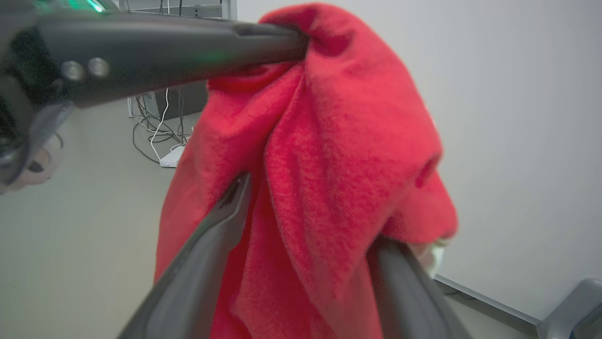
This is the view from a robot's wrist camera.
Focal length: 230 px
> please estimate depth for the surface at <432, 36>
Reply in plain English.
Somewhere near 427 mm.
> distance camera the surface at <549, 155>
Reply in plain English.
The depth is 391 mm.
> Depth reading at the surface at <250, 31>? Reply in plain English.
About 79 mm from the camera.
> The surface at <543, 35> from the surface at <432, 36>, distance? Reply in plain English.
Straight line: 169 mm.
> Can you measure the surface at <116, 310> to the surface at <84, 155>? Reply in plain English.
Looks like 1015 mm.
> Is the surface at <116, 310> less than 1100 mm out from the lens?
yes
> the camera and the surface at <543, 35> more than 160 mm apart?
yes
> Which one is less deep in the scene, the surface at <54, 221> or the surface at <84, 155>? Reply in plain English.
The surface at <54, 221> is closest.
